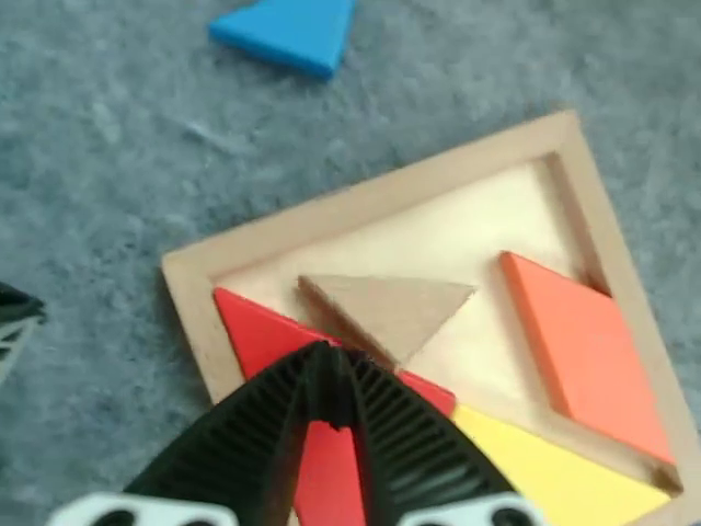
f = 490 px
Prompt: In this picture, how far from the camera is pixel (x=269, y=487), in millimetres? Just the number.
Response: 81

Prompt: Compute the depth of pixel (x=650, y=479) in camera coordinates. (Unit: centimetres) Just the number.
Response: 14.1

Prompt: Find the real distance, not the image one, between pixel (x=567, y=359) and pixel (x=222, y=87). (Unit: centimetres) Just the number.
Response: 12.0

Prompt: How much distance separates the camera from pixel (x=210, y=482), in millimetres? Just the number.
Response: 79

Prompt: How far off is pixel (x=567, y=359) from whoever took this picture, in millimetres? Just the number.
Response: 136

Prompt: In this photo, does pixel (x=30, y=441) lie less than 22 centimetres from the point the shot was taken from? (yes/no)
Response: yes

